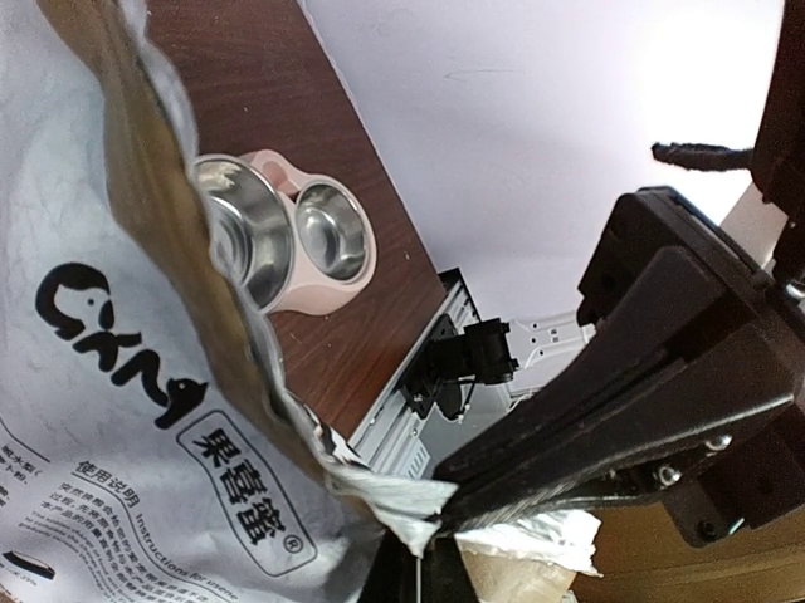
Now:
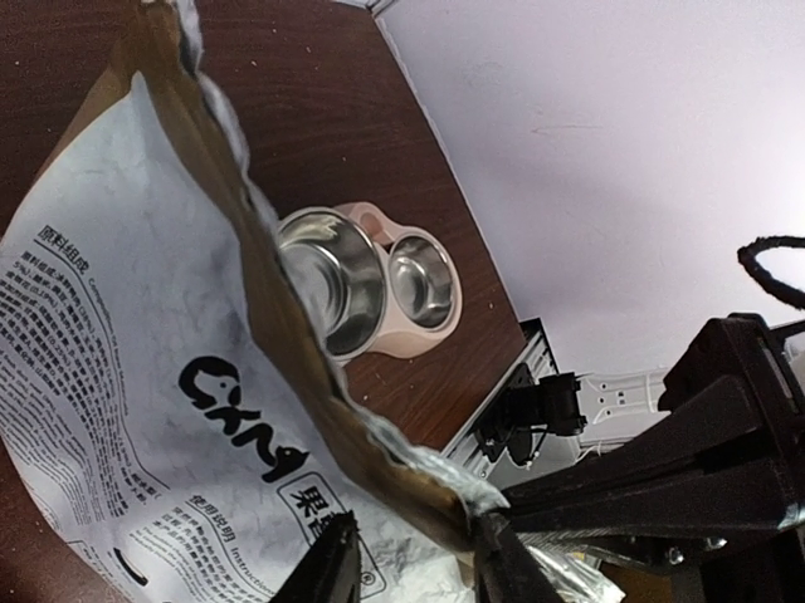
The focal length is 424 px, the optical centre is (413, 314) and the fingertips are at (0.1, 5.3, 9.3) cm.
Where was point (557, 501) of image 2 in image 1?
[519, 457]
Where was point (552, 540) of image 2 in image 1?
[525, 509]
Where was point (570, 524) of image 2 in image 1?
[545, 481]
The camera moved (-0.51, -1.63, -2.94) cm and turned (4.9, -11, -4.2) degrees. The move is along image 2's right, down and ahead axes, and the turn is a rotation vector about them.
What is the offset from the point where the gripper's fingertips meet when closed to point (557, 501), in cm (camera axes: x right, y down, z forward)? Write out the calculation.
In image 1: (519, 457)
Lens distortion: too large to triangulate
Depth ≈ 9.9 cm
Right of the camera ≈ 3.8 cm
Down from the camera ≈ 4.9 cm
From the fingertips = (right, down, depth) - fingertips = (3.8, 4.9, 9.9) - (0.1, 5.3, 9.3) = (3.7, -0.4, 0.6) cm
Between the fingers? maybe
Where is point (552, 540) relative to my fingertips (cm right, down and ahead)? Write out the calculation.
In image 1: (525, 509)
Lens distortion: too large to triangulate
Depth ≈ 10.3 cm
Right of the camera ≈ 3.9 cm
Down from the camera ≈ 6.4 cm
From the fingertips = (right, down, depth) - fingertips = (3.9, 6.4, 10.3) - (0.1, 5.3, 9.3) = (3.8, 1.1, 1.0) cm
Between the fingers? maybe
